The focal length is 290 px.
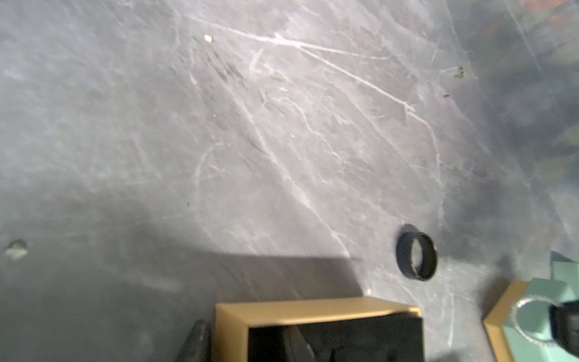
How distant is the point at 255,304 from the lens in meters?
0.095

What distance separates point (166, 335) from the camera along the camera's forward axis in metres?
0.081

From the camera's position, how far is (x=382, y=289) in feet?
0.442

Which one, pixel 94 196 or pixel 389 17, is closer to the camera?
pixel 94 196

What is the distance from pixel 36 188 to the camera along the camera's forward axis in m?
0.067

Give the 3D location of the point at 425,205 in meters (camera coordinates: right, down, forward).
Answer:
(0.067, 0.011, 0.159)

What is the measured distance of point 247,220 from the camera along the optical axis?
10.0 cm

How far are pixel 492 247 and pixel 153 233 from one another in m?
0.195

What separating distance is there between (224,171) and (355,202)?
6.2cm

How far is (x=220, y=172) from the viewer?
3.80 inches

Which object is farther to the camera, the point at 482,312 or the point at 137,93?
the point at 482,312

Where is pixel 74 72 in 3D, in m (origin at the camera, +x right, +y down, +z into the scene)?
(-0.063, -0.030, 0.074)

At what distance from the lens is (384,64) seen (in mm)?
154

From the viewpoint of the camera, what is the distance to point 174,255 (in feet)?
0.278

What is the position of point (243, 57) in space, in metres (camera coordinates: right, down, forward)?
(-0.018, -0.044, 0.107)

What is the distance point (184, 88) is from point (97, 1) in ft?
0.115

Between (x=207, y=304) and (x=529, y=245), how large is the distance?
22.7cm

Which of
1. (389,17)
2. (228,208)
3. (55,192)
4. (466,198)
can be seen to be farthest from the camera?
(466,198)

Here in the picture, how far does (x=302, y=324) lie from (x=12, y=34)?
11.2 centimetres

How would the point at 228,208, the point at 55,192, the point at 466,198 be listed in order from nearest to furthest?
1. the point at 55,192
2. the point at 228,208
3. the point at 466,198

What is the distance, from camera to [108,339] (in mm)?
73

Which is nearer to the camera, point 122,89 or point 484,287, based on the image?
point 122,89

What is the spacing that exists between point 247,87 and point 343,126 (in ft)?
0.158
